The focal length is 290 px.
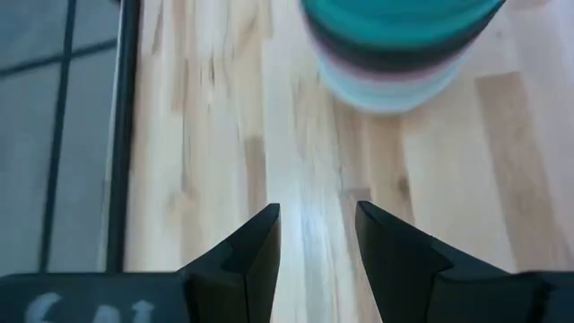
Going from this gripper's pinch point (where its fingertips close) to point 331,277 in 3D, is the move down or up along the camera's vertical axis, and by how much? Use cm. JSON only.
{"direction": "down", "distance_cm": 11.3}

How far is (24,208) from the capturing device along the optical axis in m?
1.730

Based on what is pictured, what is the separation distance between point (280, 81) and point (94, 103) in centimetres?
176.7

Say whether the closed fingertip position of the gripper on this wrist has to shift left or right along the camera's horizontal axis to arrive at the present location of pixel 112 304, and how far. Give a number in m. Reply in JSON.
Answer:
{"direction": "left", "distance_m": 0.032}

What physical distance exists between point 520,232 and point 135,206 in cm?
49.0

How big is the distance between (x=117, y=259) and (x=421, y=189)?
0.421 m

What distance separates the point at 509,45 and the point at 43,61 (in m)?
2.599

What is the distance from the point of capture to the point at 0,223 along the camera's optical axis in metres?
1.763

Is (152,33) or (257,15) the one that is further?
(152,33)

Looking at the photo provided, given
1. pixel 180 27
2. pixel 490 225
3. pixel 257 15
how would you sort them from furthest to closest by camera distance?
1. pixel 180 27
2. pixel 257 15
3. pixel 490 225

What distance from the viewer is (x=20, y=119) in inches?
75.07

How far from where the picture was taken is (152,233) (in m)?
0.418

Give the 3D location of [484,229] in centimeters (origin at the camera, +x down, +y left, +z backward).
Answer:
(6.8, -20.6, -30.4)

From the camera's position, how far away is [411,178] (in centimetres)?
33.4

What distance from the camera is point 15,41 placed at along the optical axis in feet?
6.832

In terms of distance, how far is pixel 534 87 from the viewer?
31.5 centimetres

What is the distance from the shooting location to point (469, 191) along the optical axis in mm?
314

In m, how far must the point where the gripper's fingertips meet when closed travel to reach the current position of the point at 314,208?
0.253

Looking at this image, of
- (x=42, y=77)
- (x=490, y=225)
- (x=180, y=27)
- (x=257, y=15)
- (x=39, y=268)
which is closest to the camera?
(x=490, y=225)

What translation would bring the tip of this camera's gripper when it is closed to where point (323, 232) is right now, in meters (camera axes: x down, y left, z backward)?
(0.063, -0.031, -0.241)

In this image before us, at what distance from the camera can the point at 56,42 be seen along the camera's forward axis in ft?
6.417

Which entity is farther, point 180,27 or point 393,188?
point 180,27

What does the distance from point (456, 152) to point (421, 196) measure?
63mm

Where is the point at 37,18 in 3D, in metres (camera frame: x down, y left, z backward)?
(-1.049, 1.813, -2.067)

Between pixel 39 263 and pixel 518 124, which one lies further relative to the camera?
pixel 39 263

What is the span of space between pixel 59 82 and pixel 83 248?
110.6cm

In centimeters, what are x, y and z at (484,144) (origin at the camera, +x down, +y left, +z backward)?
(-2.2, -21.6, -31.9)
